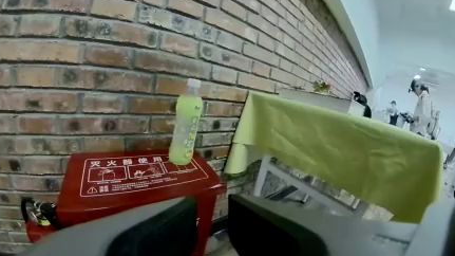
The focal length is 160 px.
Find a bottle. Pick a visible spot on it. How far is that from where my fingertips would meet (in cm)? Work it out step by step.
Where the fingertips would meet: at (216, 193), depth ≈ 11.0 cm
Bottle: at (189, 105), depth ≈ 36.3 cm
Forward = object depth - fingertip depth = 36.3 - 11.0 = 25.3 cm
Right of the fingertips ≈ -4.5 cm
Down from the fingertips ≈ -8.7 cm
Straight-line distance = sqrt(forward^2 + right^2 + down^2) = sqrt(25.3^2 + (-4.5)^2 + (-8.7)^2) = 27.1 cm
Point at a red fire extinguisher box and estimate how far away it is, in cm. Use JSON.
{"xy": [102, 183], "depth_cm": 27.9}
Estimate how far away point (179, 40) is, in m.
0.421
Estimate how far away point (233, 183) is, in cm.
71.6
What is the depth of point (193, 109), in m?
0.366
